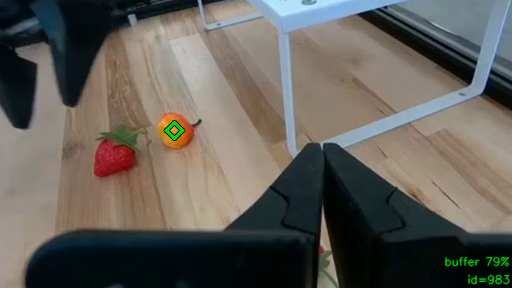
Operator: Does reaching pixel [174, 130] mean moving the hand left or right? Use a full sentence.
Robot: For alignment with pixel [174, 130], the direction of travel is left.
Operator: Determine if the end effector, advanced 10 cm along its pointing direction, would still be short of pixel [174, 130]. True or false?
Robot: True.
